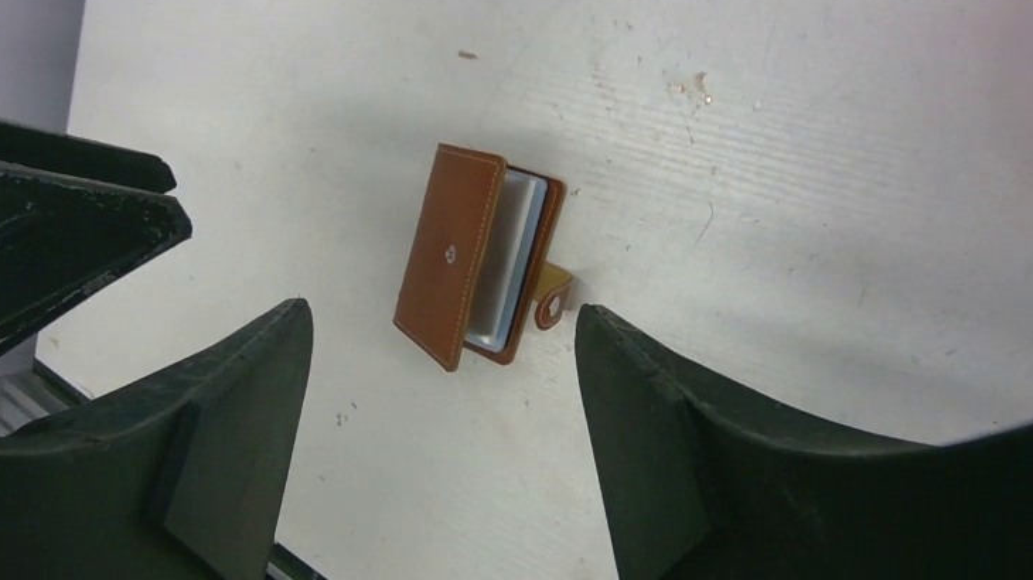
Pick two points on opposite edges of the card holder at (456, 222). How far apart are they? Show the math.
Physical size: about 8.6 cm
Edge pixels: (412, 247), (570, 287)
Size in pixels = sqrt((570 - 412)^2 + (287 - 247)^2) = 163 px
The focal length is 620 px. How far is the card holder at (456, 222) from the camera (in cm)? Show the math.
Depth = focal length * physical size / size in pixels = 620 * 8.6 / 163 = 32.7 cm
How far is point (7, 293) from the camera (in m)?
0.15
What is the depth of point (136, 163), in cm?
21.9
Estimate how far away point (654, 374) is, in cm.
9.7
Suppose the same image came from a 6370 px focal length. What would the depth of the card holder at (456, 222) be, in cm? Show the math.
Depth = focal length * physical size / size in pixels = 6370 * 8.6 / 163 = 336.1 cm
